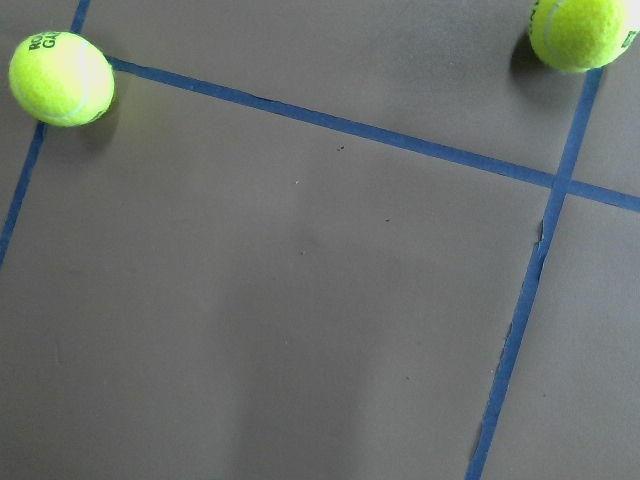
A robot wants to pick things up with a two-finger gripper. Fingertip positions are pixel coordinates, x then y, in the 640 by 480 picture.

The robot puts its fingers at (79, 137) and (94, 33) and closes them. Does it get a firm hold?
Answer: Yes

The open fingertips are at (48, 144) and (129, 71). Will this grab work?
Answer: No

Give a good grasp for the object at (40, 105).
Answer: [[38, 135], [98, 31]]

